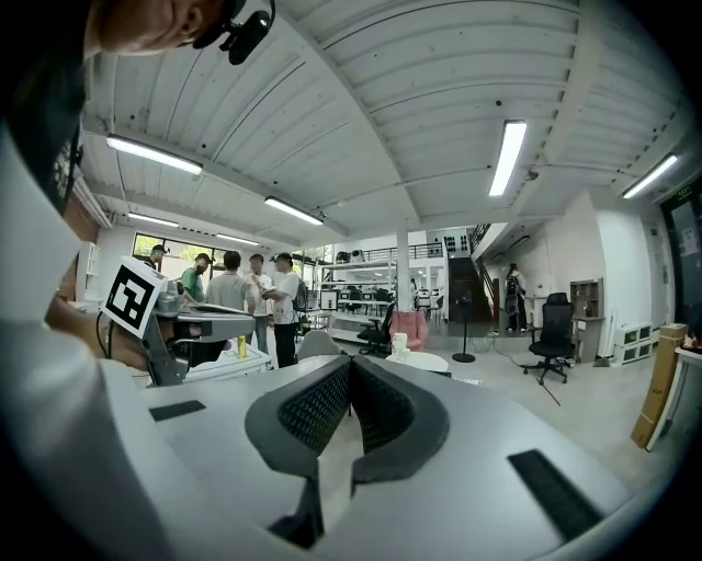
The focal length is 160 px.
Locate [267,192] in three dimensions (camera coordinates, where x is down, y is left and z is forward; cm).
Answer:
(-138.3, 140.1, 242.2)

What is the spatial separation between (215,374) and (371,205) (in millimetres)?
3278

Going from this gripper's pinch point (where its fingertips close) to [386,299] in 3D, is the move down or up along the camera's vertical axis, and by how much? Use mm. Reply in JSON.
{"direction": "down", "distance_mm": 417}

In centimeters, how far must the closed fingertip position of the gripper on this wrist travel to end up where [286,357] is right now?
219.9

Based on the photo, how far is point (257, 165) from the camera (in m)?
1.91

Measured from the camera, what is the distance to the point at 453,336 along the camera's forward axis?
3017 millimetres

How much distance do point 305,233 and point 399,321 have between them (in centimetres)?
356.7

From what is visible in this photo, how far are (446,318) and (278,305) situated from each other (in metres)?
4.78

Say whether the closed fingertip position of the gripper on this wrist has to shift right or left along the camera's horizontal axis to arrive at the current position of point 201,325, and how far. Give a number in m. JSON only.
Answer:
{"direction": "left", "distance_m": 0.166}

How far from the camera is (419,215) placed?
3376 mm

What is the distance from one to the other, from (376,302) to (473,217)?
2685 mm

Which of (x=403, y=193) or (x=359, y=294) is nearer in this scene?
(x=403, y=193)

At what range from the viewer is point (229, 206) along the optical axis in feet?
9.62

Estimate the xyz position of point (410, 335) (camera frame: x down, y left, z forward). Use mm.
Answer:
(1065, -1041, 2755)

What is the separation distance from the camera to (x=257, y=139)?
1.46 meters

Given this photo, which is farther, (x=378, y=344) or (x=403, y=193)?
(x=378, y=344)

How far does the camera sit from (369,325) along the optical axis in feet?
9.52

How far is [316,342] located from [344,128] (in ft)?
7.50

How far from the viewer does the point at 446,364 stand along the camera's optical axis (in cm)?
109.4

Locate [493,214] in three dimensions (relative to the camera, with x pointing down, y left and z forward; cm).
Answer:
(-123.4, -283.4, 264.1)

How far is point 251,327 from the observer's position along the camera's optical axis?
0.20 metres

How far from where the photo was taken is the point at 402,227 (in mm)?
3688

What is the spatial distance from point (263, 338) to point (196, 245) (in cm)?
487.3

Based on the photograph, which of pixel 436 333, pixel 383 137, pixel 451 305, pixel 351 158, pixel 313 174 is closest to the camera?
pixel 383 137

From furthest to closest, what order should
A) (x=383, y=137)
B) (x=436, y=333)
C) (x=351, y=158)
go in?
(x=436, y=333), (x=351, y=158), (x=383, y=137)

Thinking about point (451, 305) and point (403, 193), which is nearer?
point (403, 193)

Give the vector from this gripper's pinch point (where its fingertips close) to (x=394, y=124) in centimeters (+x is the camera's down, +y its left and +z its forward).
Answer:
(-159.8, -44.1, 121.8)
